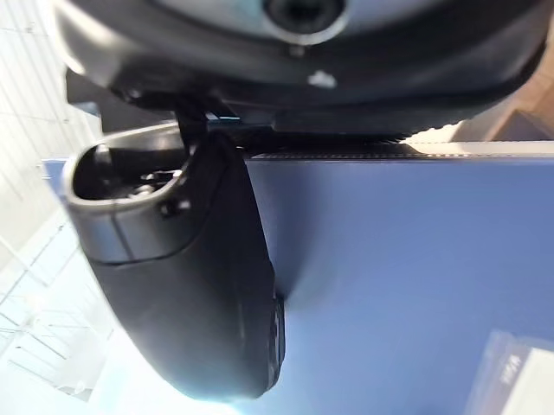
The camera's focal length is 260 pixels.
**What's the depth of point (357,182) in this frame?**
~3.5 inches

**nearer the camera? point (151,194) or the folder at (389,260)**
point (151,194)

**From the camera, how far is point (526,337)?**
~4.3 inches

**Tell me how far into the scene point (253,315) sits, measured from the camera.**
~3.0 inches

